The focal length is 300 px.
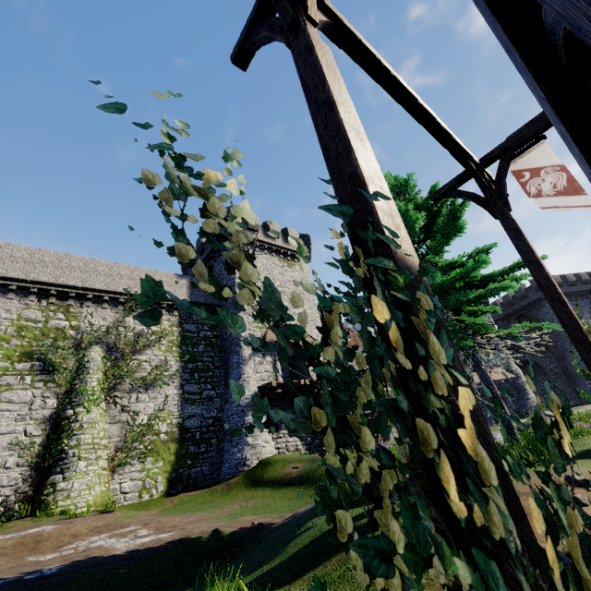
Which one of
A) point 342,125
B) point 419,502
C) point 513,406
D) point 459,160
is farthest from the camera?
point 513,406

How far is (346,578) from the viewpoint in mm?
2986

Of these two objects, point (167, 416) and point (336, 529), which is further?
point (167, 416)

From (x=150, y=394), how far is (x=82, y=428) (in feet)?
14.3

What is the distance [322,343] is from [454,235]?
9501 mm

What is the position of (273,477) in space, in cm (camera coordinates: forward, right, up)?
(1673, -123, -1033)

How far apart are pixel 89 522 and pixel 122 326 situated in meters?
12.4

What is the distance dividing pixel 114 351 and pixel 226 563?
17.8 m

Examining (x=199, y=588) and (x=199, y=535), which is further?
(x=199, y=535)

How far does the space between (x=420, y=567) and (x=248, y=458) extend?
21858 mm

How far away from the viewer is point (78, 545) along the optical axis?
10297 millimetres

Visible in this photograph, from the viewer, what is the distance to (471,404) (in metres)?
0.90

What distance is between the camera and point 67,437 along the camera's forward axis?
1652 cm

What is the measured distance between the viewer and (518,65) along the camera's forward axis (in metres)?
2.18

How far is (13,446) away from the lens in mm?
15727

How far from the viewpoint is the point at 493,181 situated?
7.76 metres

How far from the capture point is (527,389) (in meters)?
34.8

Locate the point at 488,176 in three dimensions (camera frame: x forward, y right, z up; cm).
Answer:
(757, 496, 304)

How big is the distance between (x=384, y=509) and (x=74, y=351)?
2326 centimetres

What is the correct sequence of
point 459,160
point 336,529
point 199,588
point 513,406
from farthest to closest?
point 513,406 > point 459,160 > point 199,588 > point 336,529

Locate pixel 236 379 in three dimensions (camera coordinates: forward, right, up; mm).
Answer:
(22516, -4468, -6368)

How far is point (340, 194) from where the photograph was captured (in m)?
2.12

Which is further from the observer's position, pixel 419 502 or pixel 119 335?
pixel 119 335
